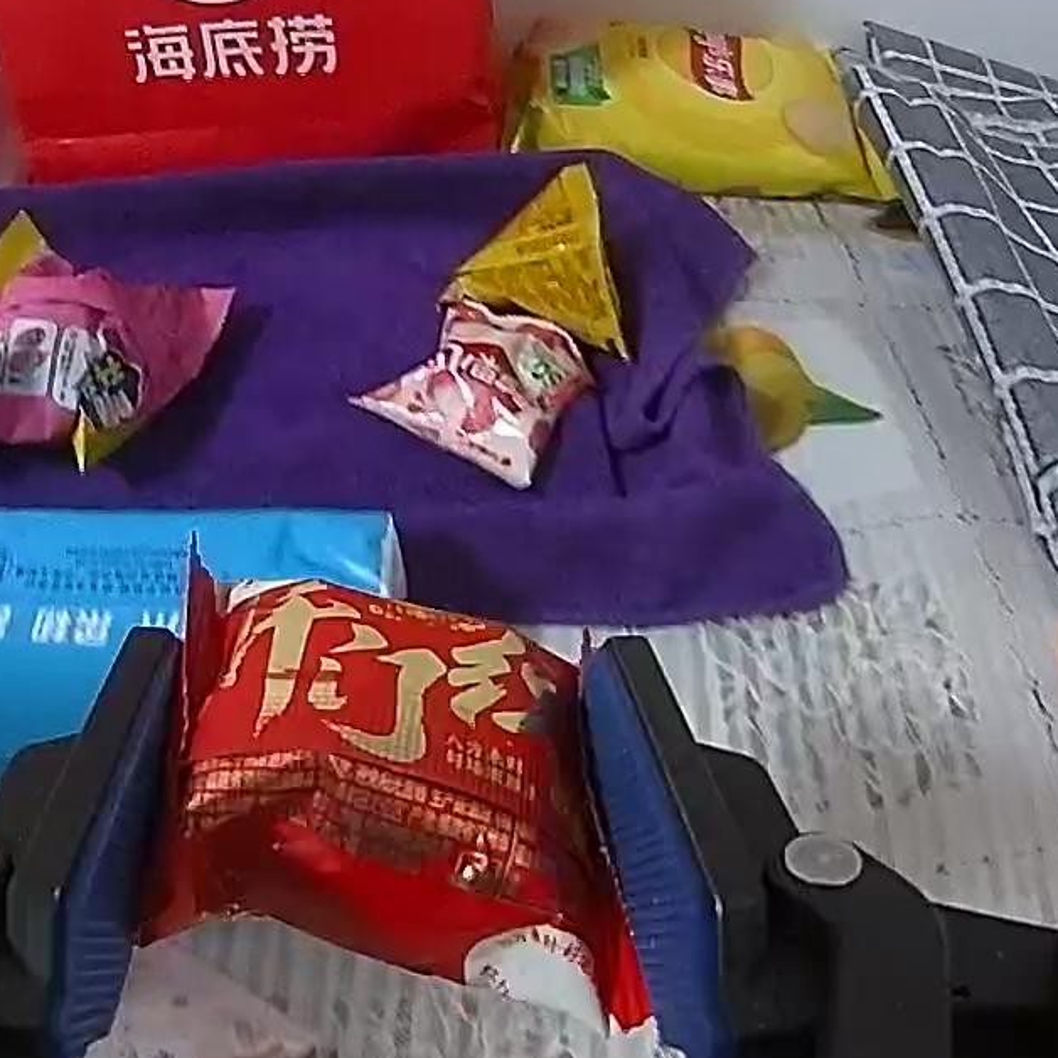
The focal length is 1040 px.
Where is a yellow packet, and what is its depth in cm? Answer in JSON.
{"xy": [539, 265], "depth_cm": 36.1}
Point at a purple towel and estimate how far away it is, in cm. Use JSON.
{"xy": [652, 516], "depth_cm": 28.4}
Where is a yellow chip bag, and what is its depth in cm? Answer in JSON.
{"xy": [718, 113], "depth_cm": 44.9}
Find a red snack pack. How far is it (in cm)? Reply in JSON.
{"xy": [381, 790], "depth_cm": 9.3}
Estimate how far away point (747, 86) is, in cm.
45.8
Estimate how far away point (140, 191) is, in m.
0.447
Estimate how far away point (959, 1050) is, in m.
0.060
